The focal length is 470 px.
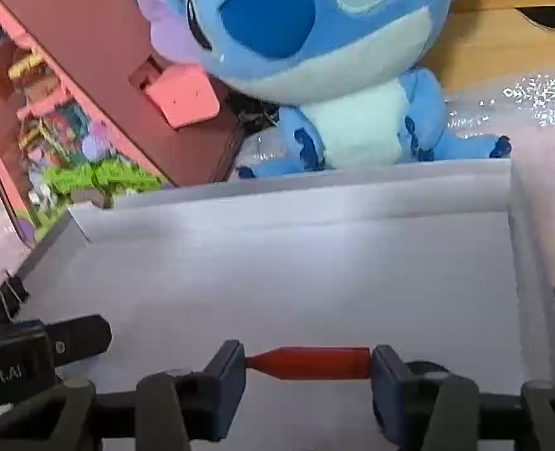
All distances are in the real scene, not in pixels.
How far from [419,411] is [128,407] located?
5.8 cm

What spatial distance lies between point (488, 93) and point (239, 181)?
0.599 feet

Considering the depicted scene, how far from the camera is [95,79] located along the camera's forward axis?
26.4cm

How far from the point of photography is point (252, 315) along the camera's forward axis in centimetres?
22.4

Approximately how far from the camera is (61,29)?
0.251 m

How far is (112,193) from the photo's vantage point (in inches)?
12.36

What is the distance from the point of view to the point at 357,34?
199 mm

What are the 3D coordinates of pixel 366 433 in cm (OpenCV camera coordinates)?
(3.3, 7.8, 16.2)

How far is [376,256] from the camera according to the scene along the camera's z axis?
0.229m

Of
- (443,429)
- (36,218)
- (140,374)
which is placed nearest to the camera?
(443,429)

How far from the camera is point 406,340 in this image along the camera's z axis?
18.8cm

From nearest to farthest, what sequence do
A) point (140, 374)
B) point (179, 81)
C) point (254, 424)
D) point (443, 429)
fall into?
point (443, 429) < point (254, 424) < point (140, 374) < point (179, 81)

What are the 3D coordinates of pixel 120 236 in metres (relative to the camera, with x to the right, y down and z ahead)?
(-0.109, 0.007, 0.315)

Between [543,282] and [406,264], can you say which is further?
[406,264]

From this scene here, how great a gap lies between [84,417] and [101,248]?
25.8 centimetres

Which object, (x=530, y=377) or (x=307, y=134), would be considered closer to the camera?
(x=530, y=377)

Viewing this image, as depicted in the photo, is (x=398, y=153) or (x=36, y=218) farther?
(x=36, y=218)

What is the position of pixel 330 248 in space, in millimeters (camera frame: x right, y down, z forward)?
(27, 12, 242)

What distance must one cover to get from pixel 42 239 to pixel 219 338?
166 mm

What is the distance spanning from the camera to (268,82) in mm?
230

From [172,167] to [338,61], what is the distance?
13.5cm

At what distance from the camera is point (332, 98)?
0.781 feet

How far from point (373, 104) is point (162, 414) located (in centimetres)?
20.1
